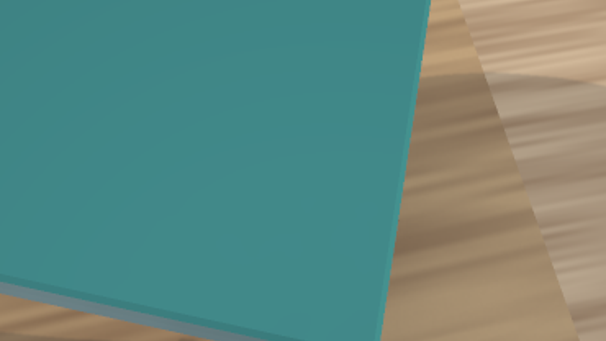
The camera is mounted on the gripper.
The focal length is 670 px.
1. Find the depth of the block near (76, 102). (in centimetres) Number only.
8.6
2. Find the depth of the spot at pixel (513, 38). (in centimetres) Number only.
13.7
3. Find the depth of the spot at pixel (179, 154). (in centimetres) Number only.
8.5
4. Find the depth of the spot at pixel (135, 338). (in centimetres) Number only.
11.4
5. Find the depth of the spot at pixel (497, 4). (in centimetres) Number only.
13.9
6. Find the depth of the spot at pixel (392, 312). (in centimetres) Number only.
11.9
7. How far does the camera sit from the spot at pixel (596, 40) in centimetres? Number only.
13.8
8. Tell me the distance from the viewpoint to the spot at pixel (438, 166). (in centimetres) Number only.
12.8
